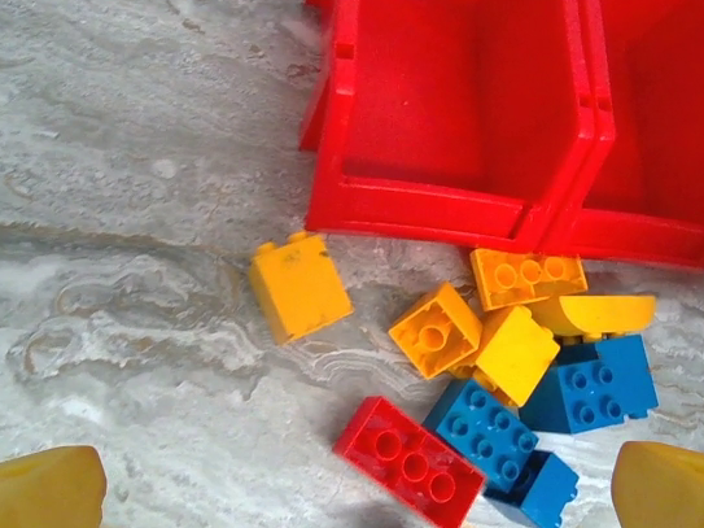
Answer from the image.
**Question:** distance camera the red brick located at (410, 463)
Give it in cm. Reply in plain English.
**Answer:** It's 22.9 centimeters away.

**Question:** What depth would a depth sensor at the camera report for the tray wall located at (446, 210) (cm)? Reply in plain English.
**Answer:** That's 24.1 centimeters.

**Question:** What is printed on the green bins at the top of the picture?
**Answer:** The bins are red, with no visible print.

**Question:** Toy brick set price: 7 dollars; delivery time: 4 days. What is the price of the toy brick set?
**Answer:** 7 dollars

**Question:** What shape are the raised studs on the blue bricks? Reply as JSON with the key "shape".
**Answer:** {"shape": "round"}

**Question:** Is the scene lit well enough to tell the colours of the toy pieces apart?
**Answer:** Yes, the lighting is bright enough to tell the colours apart easily.

**Question:** Give the 3D distance separating the tray wall located at (446, 210) and the red brick located at (410, 463). Give it in cm. Reply in plain English.
**Answer:** I get 11.8 centimeters.

